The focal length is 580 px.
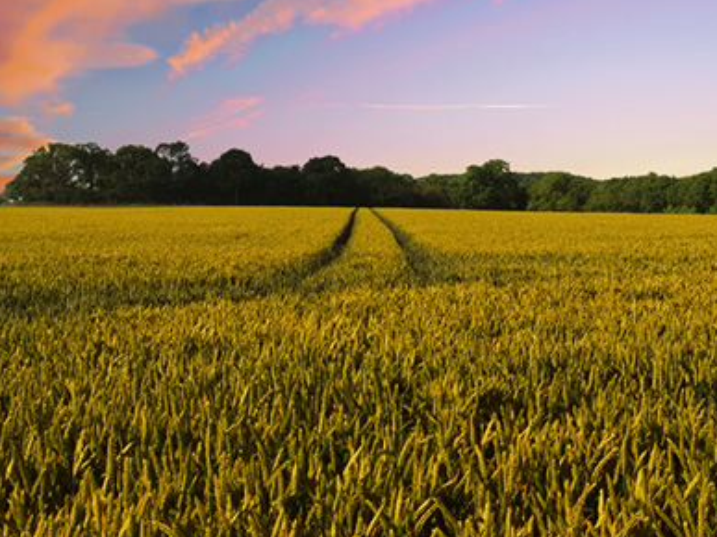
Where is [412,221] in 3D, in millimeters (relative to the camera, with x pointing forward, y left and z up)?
(41668, -3875, 3506)

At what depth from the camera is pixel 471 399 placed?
2.72 meters

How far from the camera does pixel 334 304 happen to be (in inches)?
254

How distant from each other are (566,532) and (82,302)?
738 centimetres

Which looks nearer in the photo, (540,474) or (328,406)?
(540,474)

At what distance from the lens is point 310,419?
8.62ft

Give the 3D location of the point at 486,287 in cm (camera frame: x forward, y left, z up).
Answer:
(766, -168, -24)

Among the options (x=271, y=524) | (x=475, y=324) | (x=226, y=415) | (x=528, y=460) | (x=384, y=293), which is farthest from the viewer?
(x=384, y=293)

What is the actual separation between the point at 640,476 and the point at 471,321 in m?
3.33

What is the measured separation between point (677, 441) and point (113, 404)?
2419mm

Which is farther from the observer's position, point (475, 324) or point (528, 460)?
point (475, 324)

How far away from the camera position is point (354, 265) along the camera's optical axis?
1264 cm

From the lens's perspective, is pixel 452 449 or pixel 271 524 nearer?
pixel 271 524

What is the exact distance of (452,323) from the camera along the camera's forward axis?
16.3 ft

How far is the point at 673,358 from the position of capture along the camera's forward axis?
3.61m

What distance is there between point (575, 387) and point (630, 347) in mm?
1002

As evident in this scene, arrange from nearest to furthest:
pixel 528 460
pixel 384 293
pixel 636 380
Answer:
pixel 528 460 < pixel 636 380 < pixel 384 293

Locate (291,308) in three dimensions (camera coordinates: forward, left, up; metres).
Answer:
(6.13, 0.71, -0.41)

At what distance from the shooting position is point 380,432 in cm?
237

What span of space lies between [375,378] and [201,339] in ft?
5.97

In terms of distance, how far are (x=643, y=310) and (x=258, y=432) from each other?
4533 mm

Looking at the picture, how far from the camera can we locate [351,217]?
46712 millimetres

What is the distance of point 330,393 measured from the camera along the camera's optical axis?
291 centimetres
